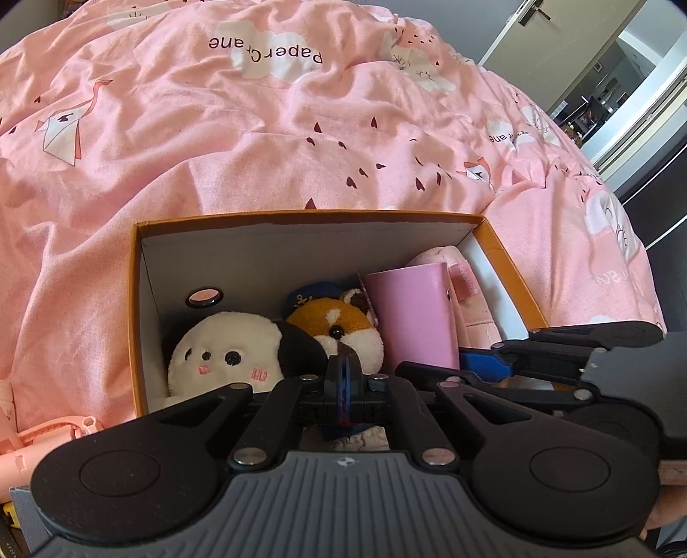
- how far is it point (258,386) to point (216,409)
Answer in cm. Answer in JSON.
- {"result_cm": 6.3}
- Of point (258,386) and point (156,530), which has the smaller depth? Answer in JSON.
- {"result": "point (156,530)"}
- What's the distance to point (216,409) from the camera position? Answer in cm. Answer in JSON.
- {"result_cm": 7.8}
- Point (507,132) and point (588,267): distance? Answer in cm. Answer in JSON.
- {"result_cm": 43.4}
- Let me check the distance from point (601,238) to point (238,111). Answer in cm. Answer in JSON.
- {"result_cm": 48.7}
